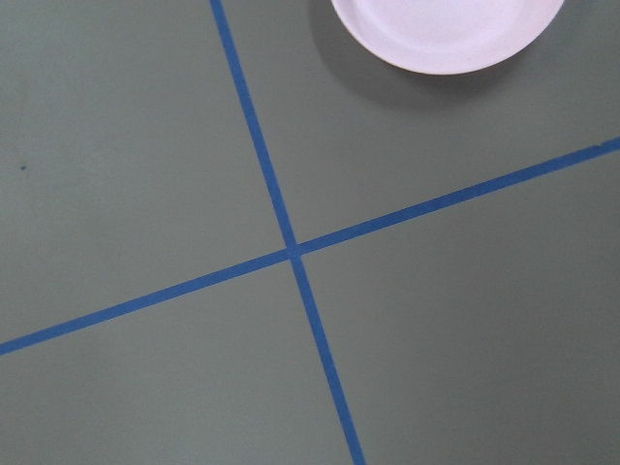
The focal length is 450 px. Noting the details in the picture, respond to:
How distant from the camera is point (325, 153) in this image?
0.39 metres

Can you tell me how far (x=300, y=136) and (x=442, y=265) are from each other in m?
0.17

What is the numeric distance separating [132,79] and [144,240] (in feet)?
0.49

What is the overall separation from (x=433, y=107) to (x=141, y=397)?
36.4 centimetres

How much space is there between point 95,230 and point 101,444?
195 millimetres

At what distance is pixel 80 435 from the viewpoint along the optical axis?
409 millimetres

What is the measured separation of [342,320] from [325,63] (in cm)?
22.5

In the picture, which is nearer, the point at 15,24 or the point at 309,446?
the point at 309,446

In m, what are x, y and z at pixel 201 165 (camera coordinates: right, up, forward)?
(-0.098, 0.062, 0.404)

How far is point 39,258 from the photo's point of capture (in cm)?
41.6

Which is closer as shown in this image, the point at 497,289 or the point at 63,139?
the point at 497,289

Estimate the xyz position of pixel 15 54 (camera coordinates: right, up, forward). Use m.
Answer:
(-0.279, 0.171, 0.424)

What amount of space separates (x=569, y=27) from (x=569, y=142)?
98 mm

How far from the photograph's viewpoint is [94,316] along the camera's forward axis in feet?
1.34

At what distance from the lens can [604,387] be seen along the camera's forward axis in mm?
368

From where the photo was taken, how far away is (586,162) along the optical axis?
374 millimetres

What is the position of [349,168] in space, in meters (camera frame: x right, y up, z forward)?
(0.034, 0.058, 0.391)

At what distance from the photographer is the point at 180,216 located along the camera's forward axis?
0.40 meters

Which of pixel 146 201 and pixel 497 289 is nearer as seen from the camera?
pixel 497 289

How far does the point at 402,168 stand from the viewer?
38.7cm

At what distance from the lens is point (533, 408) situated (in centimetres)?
37.4
